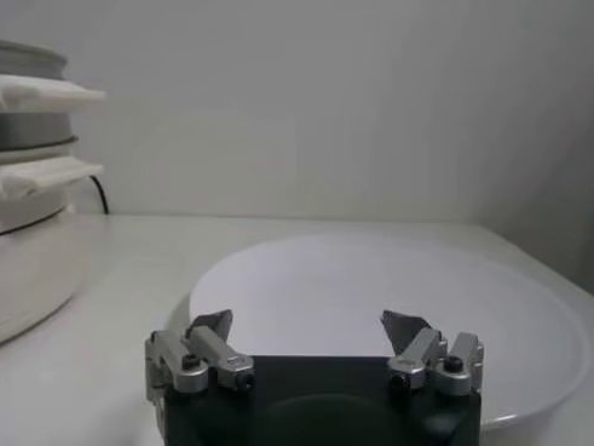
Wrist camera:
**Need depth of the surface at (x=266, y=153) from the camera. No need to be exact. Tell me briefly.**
65 centimetres or so.

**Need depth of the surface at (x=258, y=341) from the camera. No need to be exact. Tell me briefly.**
31 centimetres or so.

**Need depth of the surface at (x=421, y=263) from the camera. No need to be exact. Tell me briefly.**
46 centimetres or so.

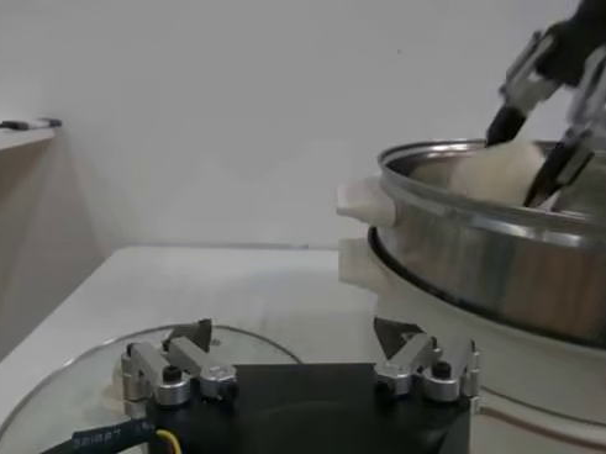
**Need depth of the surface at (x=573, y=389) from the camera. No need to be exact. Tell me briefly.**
25 centimetres or so.

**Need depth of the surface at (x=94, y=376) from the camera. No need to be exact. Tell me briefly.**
40 centimetres or so.

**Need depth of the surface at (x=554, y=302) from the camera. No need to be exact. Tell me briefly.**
24 centimetres or so.

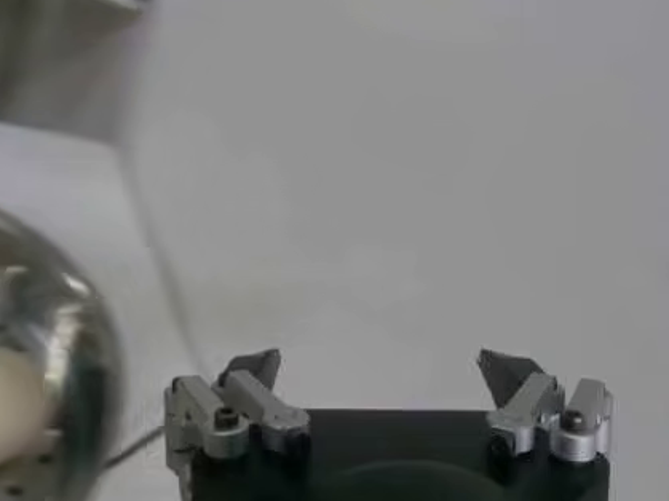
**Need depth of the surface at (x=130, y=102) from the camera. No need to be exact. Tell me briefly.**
84 centimetres or so.

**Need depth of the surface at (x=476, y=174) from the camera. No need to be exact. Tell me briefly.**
37 centimetres or so.

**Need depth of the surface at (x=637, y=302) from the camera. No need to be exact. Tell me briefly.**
29 centimetres or so.

